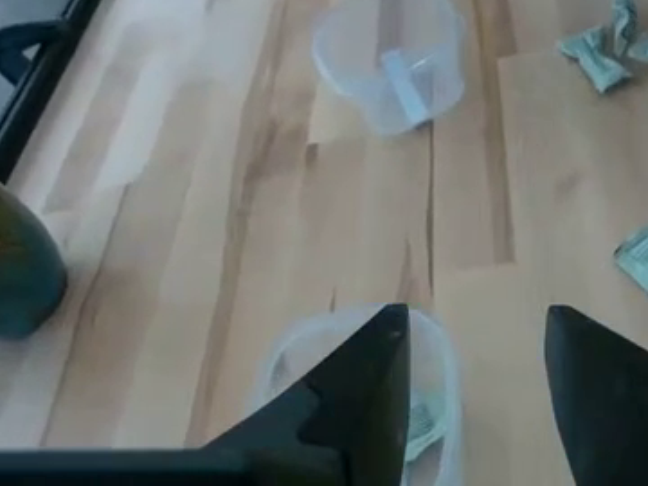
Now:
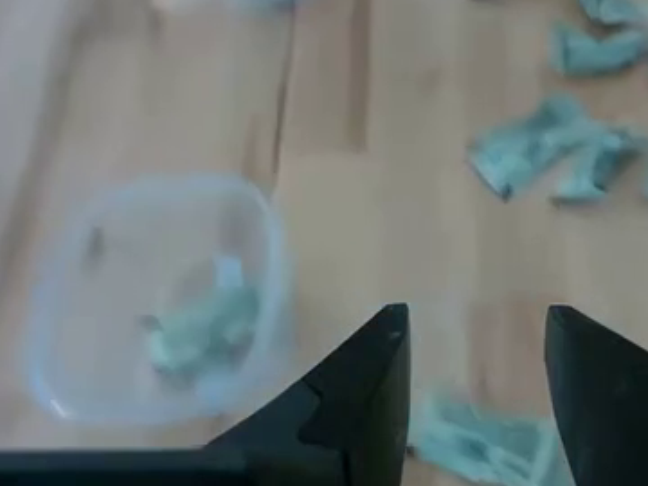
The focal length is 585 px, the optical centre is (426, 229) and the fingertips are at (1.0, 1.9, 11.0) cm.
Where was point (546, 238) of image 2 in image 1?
out of view
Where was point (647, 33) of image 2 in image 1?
out of view
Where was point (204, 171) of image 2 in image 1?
[367, 297]
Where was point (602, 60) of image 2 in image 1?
out of view
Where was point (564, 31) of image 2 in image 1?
out of view
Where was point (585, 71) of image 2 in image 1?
out of view
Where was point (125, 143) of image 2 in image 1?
[297, 271]
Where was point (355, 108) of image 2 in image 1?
[499, 222]
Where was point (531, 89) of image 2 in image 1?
out of view
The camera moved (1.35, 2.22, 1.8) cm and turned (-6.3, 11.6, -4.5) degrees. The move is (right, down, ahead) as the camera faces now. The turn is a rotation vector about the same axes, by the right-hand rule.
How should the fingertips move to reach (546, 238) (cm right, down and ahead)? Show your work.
In image 1: out of view, so can't triangulate
Estimated depth: about 25.1 cm
Right of the camera = (x - centre x) * depth / focal length = (546 - 426) * 25.1 / 585 = 5.1 cm
Down from the camera = (y - centre y) * depth / focal length = (238 - 229) * 25.1 / 585 = 0.4 cm
From the fingertips = (right, down, depth) - fingertips = (5.1, 0.4, 25.1) - (1.0, 1.9, 11.0) = (4.1, -1.5, 14.1) cm
Between the fingers? no
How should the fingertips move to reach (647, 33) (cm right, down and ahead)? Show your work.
In image 1: out of view, so can't triangulate
Estimated depth: about 29.9 cm
Right of the camera = (x - centre x) * depth / focal length = (647 - 426) * 29.9 / 585 = 11.3 cm
Down from the camera = (y - centre y) * depth / focal length = (33 - 229) * 29.9 / 585 = -10.0 cm
From the fingertips = (right, down, depth) - fingertips = (11.3, -10.0, 29.9) - (1.0, 1.9, 11.0) = (10.3, -11.9, 18.9) cm
Between the fingers? no
